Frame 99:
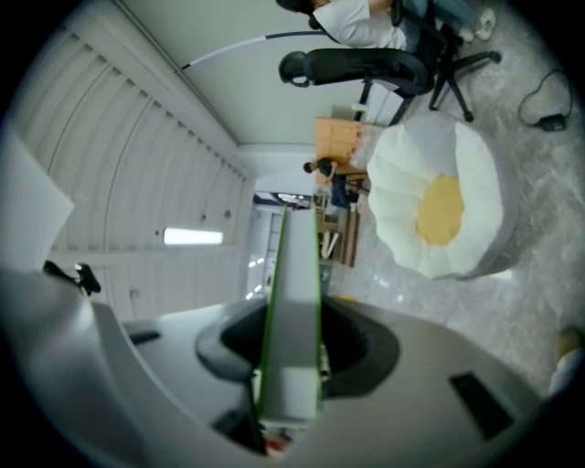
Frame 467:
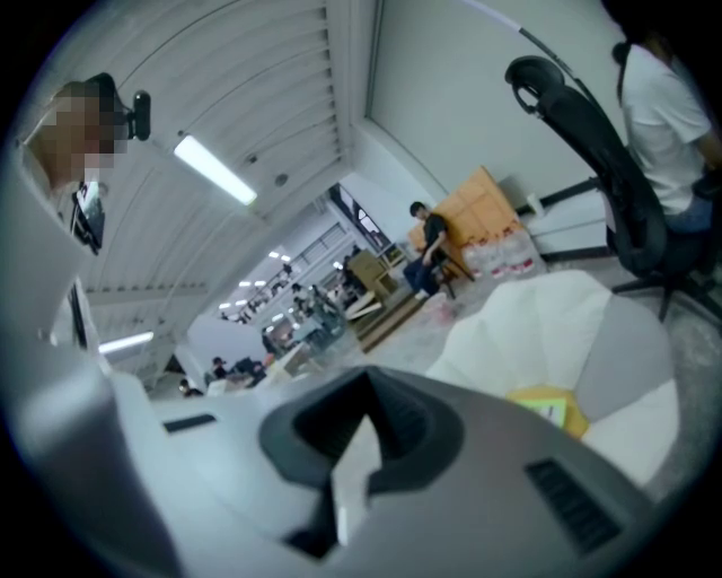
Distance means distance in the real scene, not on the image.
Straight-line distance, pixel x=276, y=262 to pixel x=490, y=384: 16.2 feet.
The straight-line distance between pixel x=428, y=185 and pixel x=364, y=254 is 6.1 feet.
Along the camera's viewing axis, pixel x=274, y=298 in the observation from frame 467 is 13.6 feet out.
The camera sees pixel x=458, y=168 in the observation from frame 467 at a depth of 4.3 feet.
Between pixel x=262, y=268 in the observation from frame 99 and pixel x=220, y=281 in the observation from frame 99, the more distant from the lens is pixel x=262, y=268 in the observation from frame 99.
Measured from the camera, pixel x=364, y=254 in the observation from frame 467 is 10.8 feet away.
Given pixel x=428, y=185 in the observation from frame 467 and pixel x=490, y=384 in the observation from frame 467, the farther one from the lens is pixel x=428, y=185 in the observation from frame 467.
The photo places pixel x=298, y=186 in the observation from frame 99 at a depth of 11.8 feet.
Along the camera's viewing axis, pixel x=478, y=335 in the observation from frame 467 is 1.7 feet out.
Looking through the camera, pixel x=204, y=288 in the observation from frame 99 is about 7.1 feet away.
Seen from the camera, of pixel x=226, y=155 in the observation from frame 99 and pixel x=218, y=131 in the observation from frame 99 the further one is pixel x=226, y=155 in the observation from frame 99.
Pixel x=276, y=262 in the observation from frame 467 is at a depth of 14.2 feet.
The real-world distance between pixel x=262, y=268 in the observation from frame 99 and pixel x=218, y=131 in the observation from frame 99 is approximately 20.5 feet.
